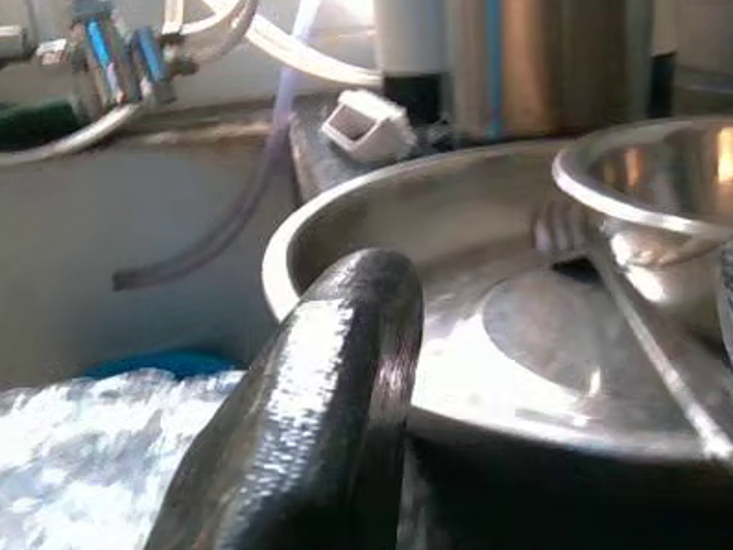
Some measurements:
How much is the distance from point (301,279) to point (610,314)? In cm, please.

8.5 cm

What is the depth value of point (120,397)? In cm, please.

15.2 cm

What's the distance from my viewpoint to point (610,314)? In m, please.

0.200 m

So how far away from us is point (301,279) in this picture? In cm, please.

18.4 cm

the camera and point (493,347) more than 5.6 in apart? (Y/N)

Y

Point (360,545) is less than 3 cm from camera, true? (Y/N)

N

